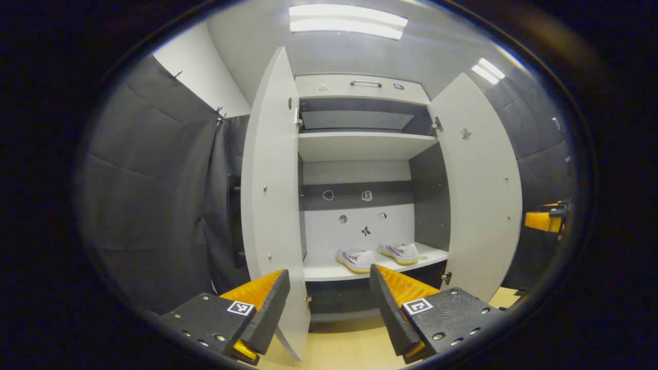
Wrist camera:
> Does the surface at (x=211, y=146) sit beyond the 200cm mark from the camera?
No
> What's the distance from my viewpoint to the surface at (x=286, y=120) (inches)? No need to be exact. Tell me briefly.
The surface at (x=286, y=120) is at a depth of 13in.
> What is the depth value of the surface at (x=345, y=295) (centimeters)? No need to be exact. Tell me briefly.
The distance from the camera to the surface at (x=345, y=295) is 59cm.
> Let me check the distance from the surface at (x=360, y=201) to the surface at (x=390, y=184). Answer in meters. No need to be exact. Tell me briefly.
The distance separating the surface at (x=360, y=201) and the surface at (x=390, y=184) is roughly 0.18m.
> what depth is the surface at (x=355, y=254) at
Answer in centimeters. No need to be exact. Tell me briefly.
In camera coordinates, the surface at (x=355, y=254) has a depth of 50cm.
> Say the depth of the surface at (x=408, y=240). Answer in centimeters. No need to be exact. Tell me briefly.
The distance from the camera to the surface at (x=408, y=240) is 75cm.
